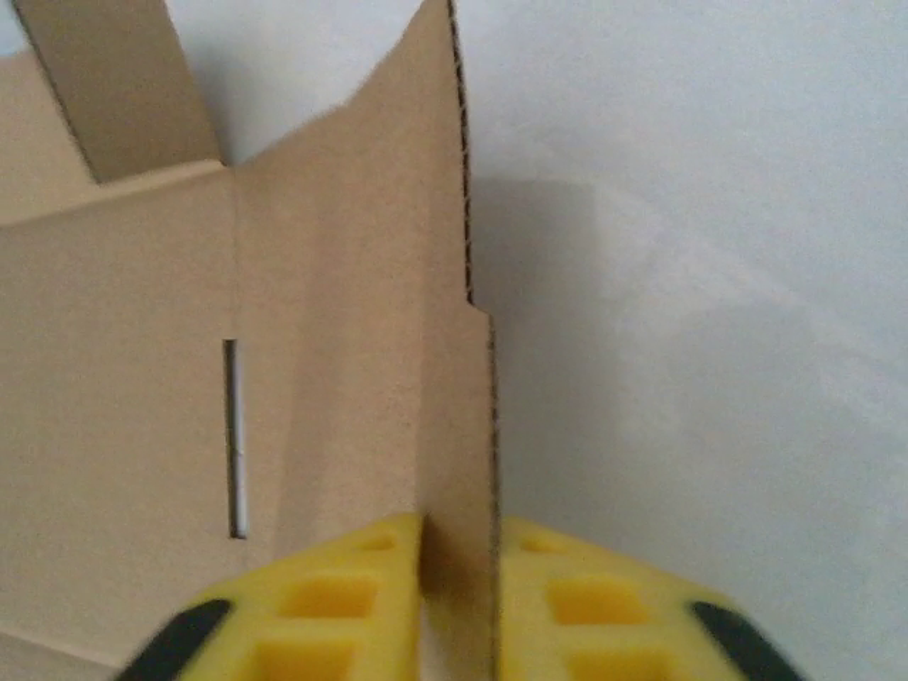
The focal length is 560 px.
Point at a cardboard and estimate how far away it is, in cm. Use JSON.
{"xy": [317, 254], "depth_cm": 13.9}
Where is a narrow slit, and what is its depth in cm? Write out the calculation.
Location: (237, 507)
Opposite edges: (232, 339), (239, 538)
Span in pixels = √((239 - 232)² + (538 - 339)²) = 199 px
True span ≈ 5.8 cm
Distance = focal length · true span / span in pixels = 560 · 5.8 / 199 = 16.3 cm
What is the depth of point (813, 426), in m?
0.10
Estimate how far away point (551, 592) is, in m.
0.07
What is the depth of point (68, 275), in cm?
19.3
